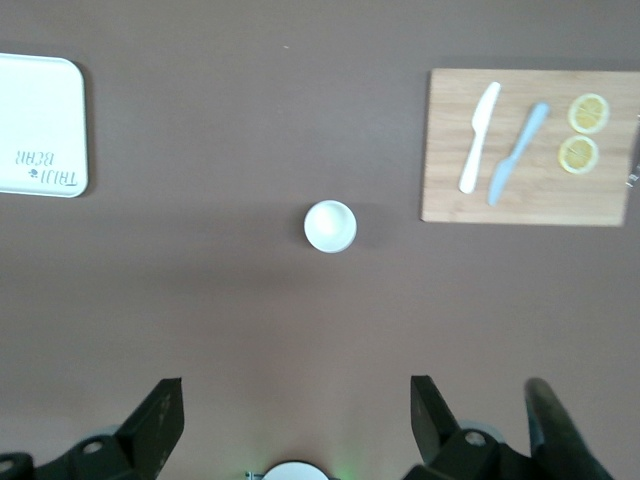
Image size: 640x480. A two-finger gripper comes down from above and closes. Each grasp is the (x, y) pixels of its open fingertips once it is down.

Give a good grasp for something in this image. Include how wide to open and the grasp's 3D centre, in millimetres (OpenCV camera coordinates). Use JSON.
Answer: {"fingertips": [[301, 223], [358, 224]], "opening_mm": 90, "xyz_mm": [13, -28, 612]}

